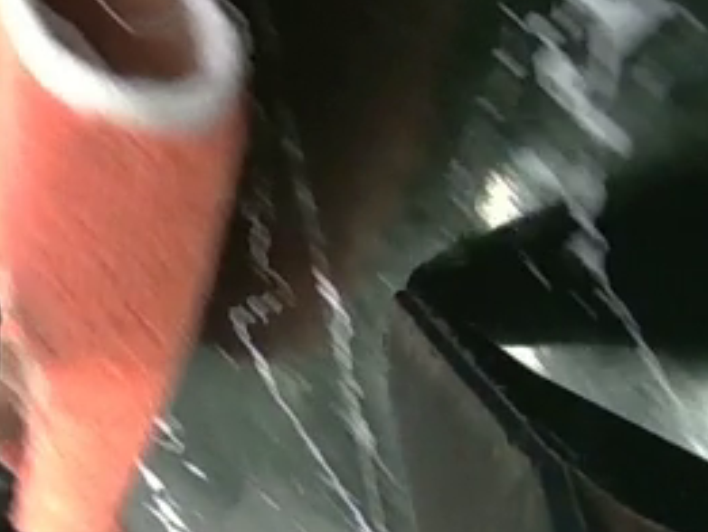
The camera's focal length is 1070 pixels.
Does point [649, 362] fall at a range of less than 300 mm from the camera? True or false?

true

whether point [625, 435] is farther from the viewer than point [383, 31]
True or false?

false

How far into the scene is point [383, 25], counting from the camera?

about 121 mm

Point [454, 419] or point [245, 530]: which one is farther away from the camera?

point [245, 530]

